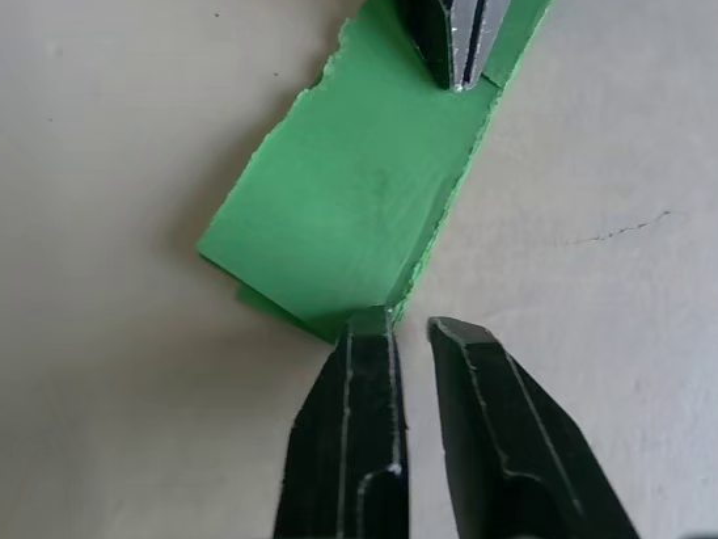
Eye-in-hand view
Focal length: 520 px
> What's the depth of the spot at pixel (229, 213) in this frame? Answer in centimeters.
10.3 centimeters
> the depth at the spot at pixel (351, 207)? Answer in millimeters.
110 millimeters
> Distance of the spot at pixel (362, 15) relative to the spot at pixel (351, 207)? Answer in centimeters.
4.7 centimeters
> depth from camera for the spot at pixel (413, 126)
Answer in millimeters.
117 millimeters
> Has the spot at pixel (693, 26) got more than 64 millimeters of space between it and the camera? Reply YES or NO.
YES
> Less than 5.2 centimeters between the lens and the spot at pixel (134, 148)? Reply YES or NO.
NO
